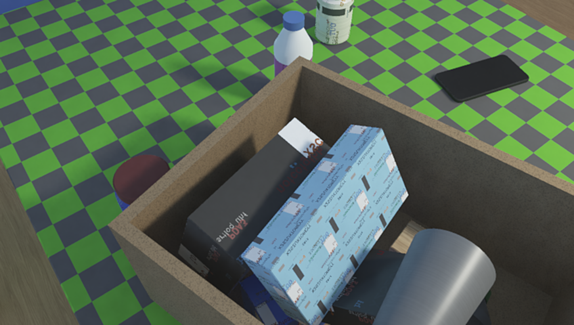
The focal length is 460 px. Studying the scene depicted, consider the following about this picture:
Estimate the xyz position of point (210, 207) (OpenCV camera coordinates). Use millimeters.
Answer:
(-70, 41, 425)

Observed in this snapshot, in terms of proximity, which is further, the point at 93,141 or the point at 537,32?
the point at 537,32

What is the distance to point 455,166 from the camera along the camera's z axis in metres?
0.514

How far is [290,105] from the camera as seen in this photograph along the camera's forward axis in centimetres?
58.9

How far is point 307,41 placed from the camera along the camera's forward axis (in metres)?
0.669

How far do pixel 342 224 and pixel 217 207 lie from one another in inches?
4.54

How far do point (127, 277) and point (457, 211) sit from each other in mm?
410

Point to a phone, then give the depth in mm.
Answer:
(481, 78), 789 mm

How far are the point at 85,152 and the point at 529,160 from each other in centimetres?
66.1

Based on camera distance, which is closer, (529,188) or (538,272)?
(529,188)

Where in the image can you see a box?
(248, 205)

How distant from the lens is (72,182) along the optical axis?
66.2 cm

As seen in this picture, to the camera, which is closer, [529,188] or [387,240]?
[529,188]

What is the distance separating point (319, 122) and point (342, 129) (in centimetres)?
3.7

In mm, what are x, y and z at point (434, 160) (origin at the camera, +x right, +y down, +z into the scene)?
(167, -3, 528)

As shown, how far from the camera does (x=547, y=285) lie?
21.52 inches

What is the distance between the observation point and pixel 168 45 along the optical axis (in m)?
0.857

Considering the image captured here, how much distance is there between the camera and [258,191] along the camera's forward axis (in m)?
0.448

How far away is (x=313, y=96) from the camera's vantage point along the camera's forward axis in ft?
1.924
